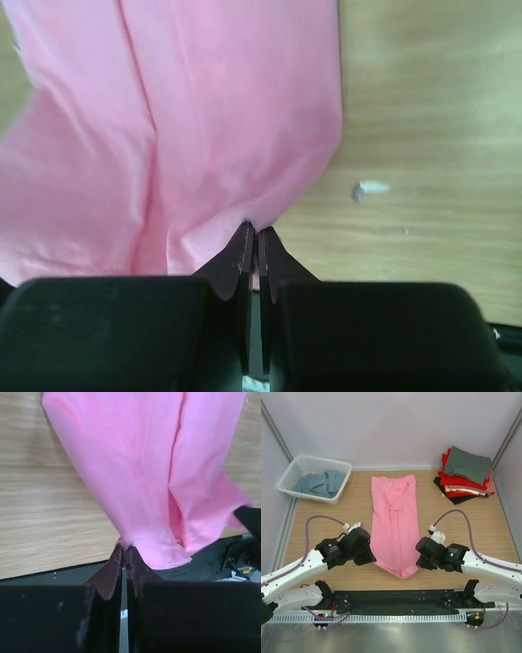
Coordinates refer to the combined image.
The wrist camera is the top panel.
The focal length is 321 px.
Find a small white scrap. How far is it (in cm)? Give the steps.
Pixel: (371, 189)
Opposite edges: (352, 193), (384, 183)
Apparent span = √((384 − 352)² + (193 − 183)²) = 34 px
Actual span ≈ 2.0 cm
Distance = focal length × actual span ÷ apparent span = 321 × 2.0 ÷ 34 = 18.9 cm
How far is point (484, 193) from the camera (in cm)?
17.3
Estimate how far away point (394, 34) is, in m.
0.159
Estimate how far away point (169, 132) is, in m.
0.224
